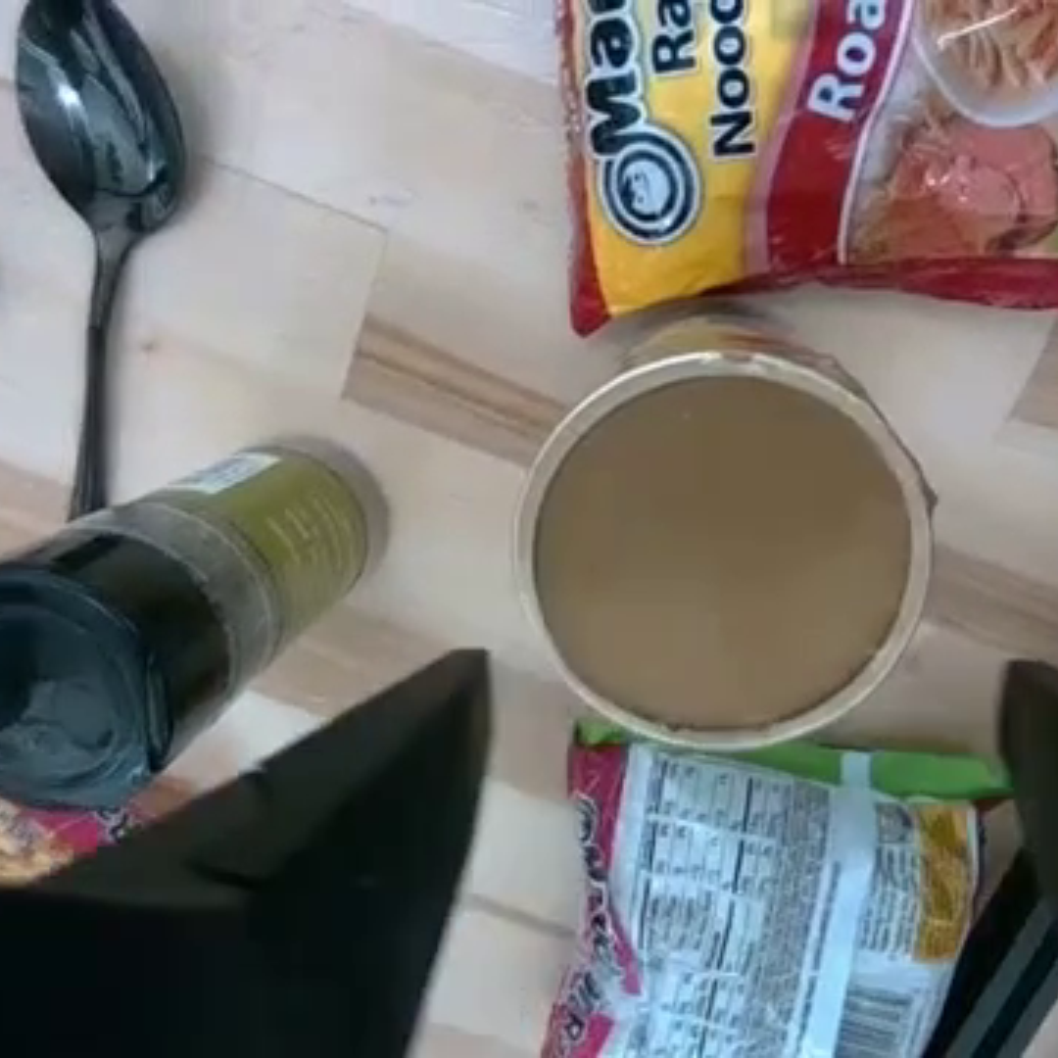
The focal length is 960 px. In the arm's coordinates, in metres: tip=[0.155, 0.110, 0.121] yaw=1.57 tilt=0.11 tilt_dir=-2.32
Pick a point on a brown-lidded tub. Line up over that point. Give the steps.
Brown-lidded tub: at (727, 559)
Where the gripper would land: (752, 608)
Offset right in the image ≈ -0.003 m
Offset up in the image ≈ 0.008 m
Image right, in the arm's axes = (cos(yaw), sin(yaw)) = (cos(1.57), sin(1.57)) = (0.001, 1.000)
Image up, in the arm's axes = (-sin(yaw), cos(yaw)) = (-1.000, 0.001)
Move = offset right · image right + offset up · image up = -0.003 · (0.001, 1.000) + 0.008 · (-1.000, 0.001) = (-0.008, -0.003) m
Target = tip + move = (0.155, 0.110) + (-0.008, -0.003) = (0.147, 0.107) m
Distance to move = √((-0.008)² + (-0.003)²) = 0.009 m
Already lined up (within 0.02 m)? 0.009 < 0.02, so yes
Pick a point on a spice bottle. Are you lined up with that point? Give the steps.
Spice bottle: at (119, 630)
Where the gripper would land: (752, 608)
Offset right in the image ≈ -0.098 m
Offset up in the image ≈ -0.007 m
Image right, in the arm's axes = (cos(yaw), sin(yaw)) = (cos(1.57), sin(1.57)) = (0.001, 1.000)
Image up, in the arm's axes = (-sin(yaw), cos(yaw)) = (-1.000, 0.001)
Move = offset right · image right + offset up · image up = -0.098 · (0.001, 1.000) + (-0.007) · (-1.000, 0.001) = (0.007, -0.098) m
Target = tip + move = (0.155, 0.110) + (0.007, -0.098) = (0.162, 0.012) m
Distance to move = √(0.007² + (-0.098)²) = 0.098 m
Lined up (within 0.02 m)? 0.098 ≥ 0.02, so no
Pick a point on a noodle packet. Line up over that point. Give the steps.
Noodle packet: at (853, 148)
Where the gripper would land: (752, 608)
Offset right in the image ≈ 0.018 m
Offset up in the image ≈ 0.068 m
Image right, in the arm's axes = (cos(yaw), sin(yaw)) = (cos(1.57), sin(1.57)) = (0.001, 1.000)
Image up, in the arm's axes = (-sin(yaw), cos(yaw)) = (-1.000, 0.001)
Move = offset right · image right + offset up · image up = 0.018 · (0.001, 1.000) + 0.068 · (-1.000, 0.001) = (-0.068, 0.018) m
Target = tip + move = (0.155, 0.110) + (-0.068, 0.018) = (0.087, 0.128) m
Distance to move = √((-0.068)² + 0.018²) = 0.070 m
Already lined up (within 0.02 m)? 0.070 ≥ 0.02, so no
